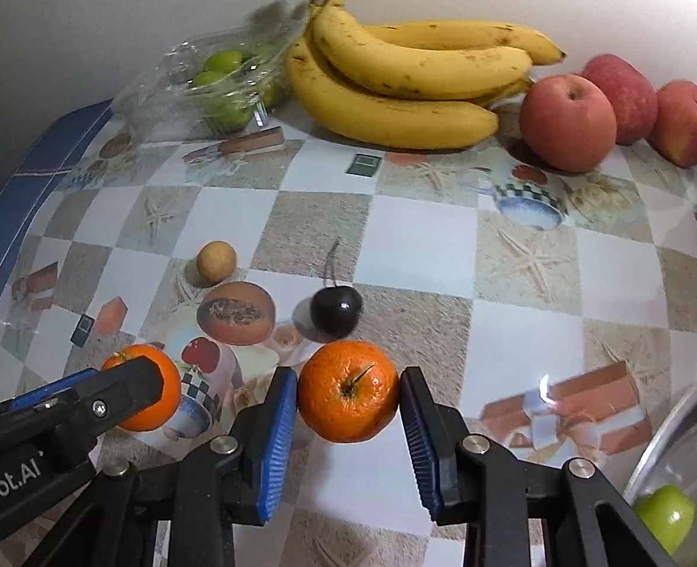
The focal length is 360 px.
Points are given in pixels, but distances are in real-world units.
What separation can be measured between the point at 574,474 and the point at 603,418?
0.394ft

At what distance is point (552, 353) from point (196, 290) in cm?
21.4

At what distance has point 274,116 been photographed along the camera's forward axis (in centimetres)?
29.8

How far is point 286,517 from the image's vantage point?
14.9 centimetres

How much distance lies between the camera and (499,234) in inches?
7.95

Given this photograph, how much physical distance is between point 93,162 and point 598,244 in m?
0.49

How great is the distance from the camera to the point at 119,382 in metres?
0.10

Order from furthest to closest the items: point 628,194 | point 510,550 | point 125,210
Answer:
point 125,210, point 628,194, point 510,550

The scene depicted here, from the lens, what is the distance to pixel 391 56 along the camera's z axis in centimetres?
20.7

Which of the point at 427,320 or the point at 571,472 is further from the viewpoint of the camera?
the point at 427,320

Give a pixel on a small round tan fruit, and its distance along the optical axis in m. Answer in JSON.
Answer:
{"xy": [215, 261], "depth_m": 0.201}

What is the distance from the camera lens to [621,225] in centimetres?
19.2

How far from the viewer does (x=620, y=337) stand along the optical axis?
6.32 inches

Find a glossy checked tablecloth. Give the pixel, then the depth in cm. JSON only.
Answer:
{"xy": [464, 263], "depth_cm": 19.6}

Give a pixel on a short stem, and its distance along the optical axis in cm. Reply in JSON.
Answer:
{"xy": [348, 391], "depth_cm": 11.2}

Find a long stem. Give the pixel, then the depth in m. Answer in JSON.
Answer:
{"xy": [331, 268], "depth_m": 0.208}

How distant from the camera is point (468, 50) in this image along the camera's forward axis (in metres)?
0.20

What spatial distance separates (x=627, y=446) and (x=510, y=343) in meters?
0.09

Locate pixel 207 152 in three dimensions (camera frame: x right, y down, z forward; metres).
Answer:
(-0.123, -0.114, 0.285)

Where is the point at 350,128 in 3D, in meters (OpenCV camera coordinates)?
(0.002, -0.112, 0.244)

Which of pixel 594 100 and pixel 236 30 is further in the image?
pixel 236 30
